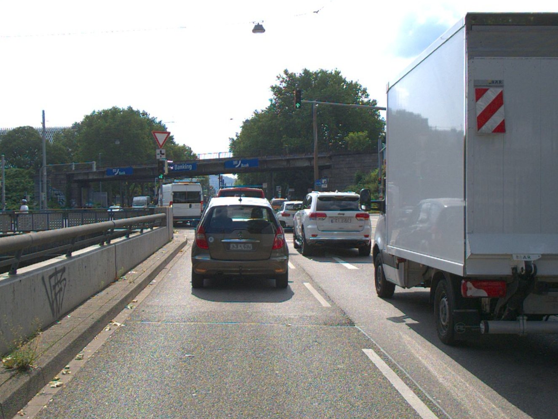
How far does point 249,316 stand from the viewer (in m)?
9.17

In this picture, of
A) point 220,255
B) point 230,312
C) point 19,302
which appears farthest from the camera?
point 220,255

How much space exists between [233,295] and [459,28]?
5.95m

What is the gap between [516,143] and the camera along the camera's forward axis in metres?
6.63

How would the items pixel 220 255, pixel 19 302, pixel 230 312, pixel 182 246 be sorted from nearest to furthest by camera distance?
pixel 19 302, pixel 230 312, pixel 220 255, pixel 182 246

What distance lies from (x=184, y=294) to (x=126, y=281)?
107 cm

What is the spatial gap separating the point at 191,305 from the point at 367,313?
260 centimetres

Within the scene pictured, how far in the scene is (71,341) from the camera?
6751 millimetres

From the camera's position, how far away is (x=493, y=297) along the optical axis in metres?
6.82

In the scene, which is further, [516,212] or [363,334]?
[363,334]

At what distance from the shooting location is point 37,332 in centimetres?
686

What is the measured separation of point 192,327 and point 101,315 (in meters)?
1.12

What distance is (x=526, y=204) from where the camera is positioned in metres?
6.62

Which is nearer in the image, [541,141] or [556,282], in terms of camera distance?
[541,141]

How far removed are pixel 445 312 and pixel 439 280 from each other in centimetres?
35

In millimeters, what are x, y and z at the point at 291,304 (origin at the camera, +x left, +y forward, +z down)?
(-180, 10399, 1375)

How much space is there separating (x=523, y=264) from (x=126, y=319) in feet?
16.2

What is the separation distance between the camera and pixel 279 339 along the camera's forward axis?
7613 mm

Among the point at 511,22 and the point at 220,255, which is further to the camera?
the point at 220,255

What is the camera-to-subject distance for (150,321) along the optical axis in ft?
28.7

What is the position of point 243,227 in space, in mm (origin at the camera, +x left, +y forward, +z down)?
(645, 12232, 318)

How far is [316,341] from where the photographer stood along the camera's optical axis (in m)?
7.72

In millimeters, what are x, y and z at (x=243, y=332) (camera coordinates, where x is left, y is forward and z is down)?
(429, 8114, 1396)
